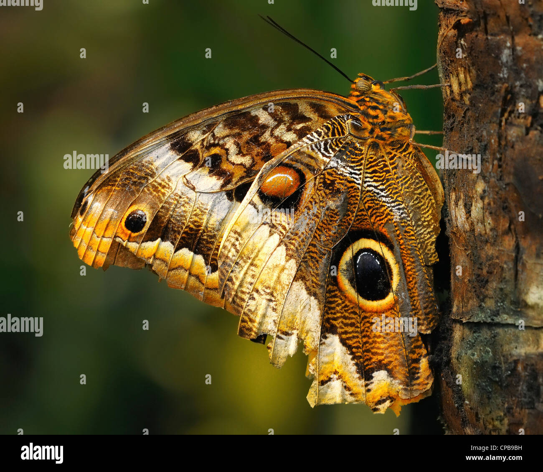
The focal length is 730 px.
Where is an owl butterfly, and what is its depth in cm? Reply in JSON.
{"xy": [287, 231], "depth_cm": 16.8}
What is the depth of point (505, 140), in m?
0.141
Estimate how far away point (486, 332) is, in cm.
14.6
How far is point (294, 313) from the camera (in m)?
0.169
